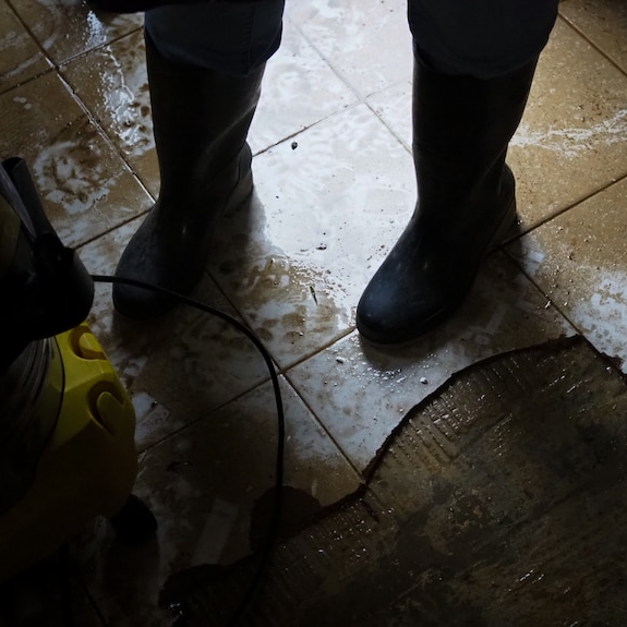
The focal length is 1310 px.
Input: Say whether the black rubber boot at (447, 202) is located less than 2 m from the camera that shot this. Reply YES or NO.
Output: YES.
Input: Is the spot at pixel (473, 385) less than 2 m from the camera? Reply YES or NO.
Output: YES.
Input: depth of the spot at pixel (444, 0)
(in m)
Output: 1.26 m.
